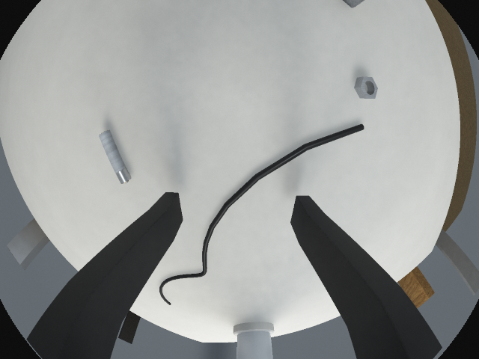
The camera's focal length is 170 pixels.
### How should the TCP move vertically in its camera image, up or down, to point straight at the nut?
up

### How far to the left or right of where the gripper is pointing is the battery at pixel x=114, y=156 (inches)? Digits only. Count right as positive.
-3.7

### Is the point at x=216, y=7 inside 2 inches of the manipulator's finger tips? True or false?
false

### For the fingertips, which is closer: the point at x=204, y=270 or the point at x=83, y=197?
point at x=204, y=270

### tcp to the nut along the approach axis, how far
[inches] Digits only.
0.4

